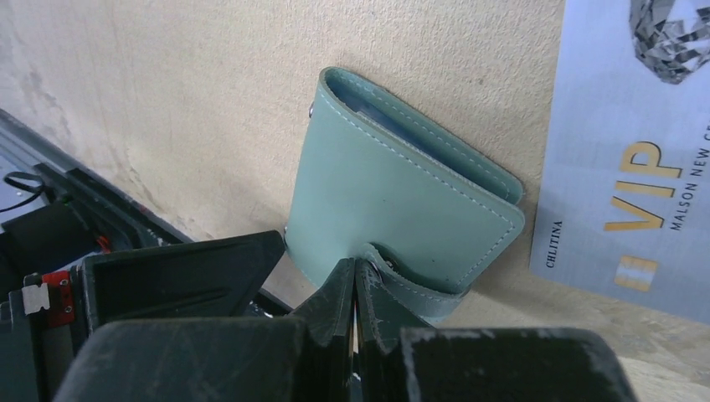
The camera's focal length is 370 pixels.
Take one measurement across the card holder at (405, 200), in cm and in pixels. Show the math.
True size ≈ 7.5 cm
Edges: (301, 155), (480, 272)
Size in pixels = √((480 − 301)² + (272 − 155)²) = 214 px
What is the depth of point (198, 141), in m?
0.204
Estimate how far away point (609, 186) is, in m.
0.096
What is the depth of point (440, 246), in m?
0.116
